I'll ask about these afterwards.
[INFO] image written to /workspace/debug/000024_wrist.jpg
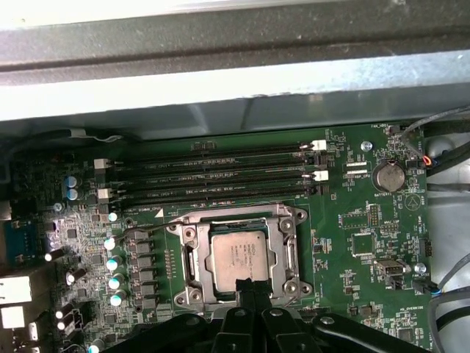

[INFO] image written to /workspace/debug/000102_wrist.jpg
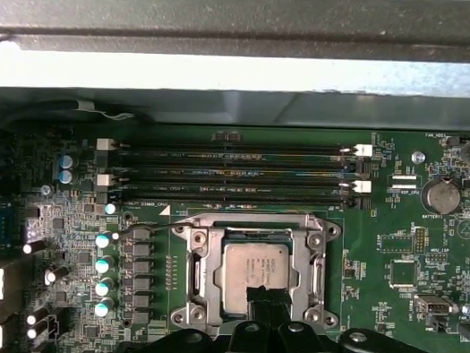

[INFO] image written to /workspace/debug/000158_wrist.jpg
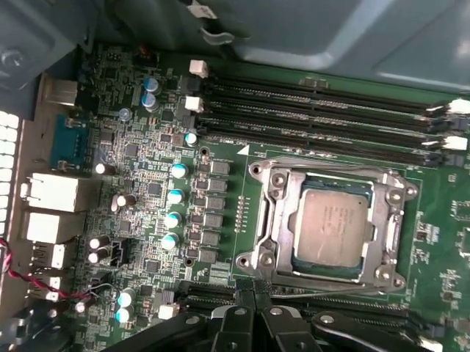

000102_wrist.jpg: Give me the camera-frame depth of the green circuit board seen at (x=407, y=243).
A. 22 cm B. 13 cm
A
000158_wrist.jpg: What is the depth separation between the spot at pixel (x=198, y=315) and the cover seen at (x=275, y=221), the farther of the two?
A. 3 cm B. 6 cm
B
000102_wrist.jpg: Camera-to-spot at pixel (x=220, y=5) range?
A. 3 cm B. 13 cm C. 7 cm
C
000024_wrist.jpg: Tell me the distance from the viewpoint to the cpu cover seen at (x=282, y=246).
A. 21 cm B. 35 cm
A
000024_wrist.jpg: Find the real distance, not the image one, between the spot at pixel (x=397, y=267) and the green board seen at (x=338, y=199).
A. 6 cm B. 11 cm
A
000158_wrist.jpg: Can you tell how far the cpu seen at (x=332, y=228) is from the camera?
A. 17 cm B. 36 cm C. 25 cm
A
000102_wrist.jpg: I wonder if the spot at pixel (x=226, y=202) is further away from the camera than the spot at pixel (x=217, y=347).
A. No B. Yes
B
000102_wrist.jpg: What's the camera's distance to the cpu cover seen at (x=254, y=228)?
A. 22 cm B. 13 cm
A
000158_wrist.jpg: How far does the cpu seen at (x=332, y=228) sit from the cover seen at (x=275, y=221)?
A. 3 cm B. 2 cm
A
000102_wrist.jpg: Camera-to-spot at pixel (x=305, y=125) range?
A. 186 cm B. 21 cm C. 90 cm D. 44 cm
B
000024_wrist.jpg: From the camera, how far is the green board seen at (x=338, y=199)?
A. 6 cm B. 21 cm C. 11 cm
B
